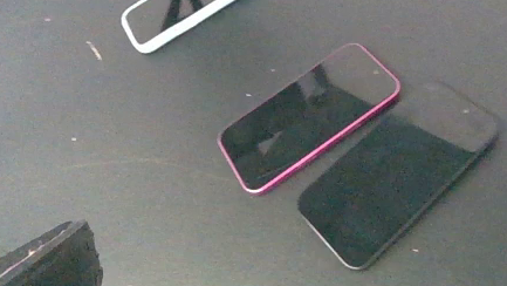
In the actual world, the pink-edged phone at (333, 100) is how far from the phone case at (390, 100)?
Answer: Straight line: 47 millimeters.
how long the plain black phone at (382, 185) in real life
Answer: My estimate is 149 millimeters.
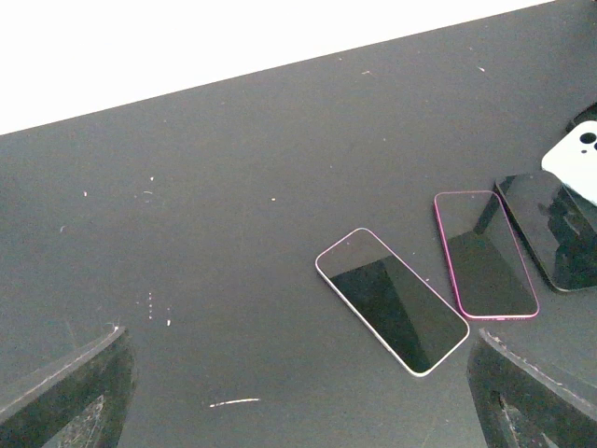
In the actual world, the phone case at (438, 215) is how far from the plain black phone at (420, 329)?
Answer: Straight line: 133 millimeters.
